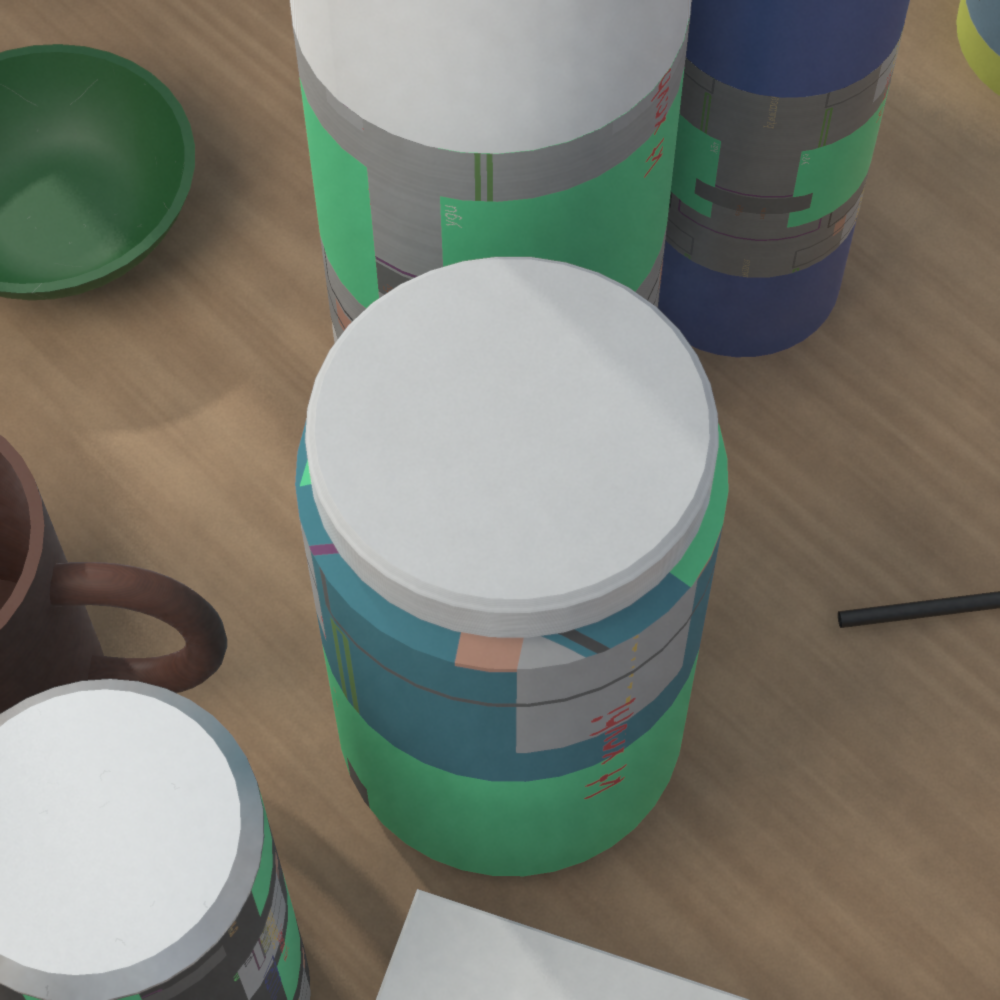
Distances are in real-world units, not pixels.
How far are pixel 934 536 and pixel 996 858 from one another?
9.1 cm

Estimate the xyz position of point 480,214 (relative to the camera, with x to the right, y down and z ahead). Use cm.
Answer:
(-0.4, -6.3, 47.0)

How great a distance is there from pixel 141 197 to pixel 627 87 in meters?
0.224

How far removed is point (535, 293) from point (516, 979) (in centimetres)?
15.0

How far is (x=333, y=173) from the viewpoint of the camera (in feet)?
1.597

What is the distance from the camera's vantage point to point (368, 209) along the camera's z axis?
0.484 metres

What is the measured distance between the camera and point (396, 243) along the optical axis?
0.489m

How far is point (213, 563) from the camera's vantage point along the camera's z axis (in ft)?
1.897

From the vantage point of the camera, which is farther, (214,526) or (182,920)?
(214,526)

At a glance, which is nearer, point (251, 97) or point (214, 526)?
point (214, 526)

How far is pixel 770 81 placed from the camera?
504 mm

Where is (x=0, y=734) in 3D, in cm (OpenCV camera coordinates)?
(-9.9, 4.6, 42.4)

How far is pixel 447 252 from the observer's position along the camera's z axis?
1.588 feet

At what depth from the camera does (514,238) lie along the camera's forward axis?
0.478m

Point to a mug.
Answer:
(64,629)

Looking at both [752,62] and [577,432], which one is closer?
[577,432]

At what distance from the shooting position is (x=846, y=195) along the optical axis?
1.824ft
